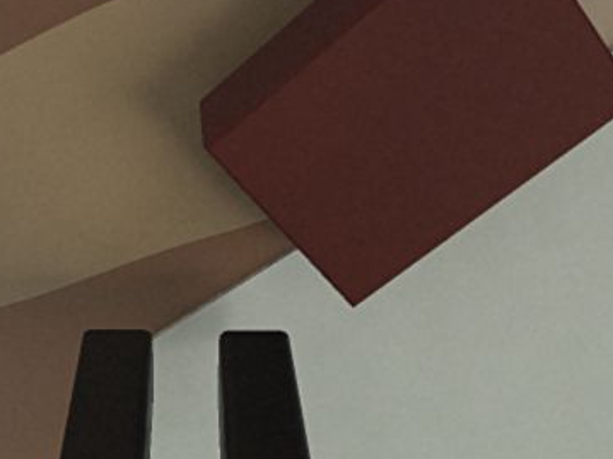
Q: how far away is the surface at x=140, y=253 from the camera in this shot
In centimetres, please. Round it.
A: about 12 centimetres
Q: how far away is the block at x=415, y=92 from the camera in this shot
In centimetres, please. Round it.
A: about 9 centimetres
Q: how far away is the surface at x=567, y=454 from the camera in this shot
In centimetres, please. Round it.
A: about 14 centimetres
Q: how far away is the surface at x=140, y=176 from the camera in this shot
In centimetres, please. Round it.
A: about 11 centimetres
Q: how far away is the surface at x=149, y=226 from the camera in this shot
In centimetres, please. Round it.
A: about 12 centimetres
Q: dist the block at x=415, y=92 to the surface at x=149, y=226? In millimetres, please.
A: about 44 millimetres
